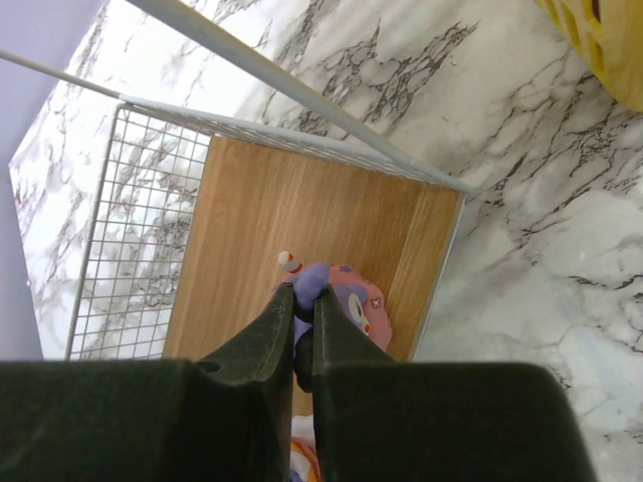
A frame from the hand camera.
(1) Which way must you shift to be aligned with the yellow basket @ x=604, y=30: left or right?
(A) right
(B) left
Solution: A
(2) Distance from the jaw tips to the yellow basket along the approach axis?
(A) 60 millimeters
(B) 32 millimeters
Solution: B
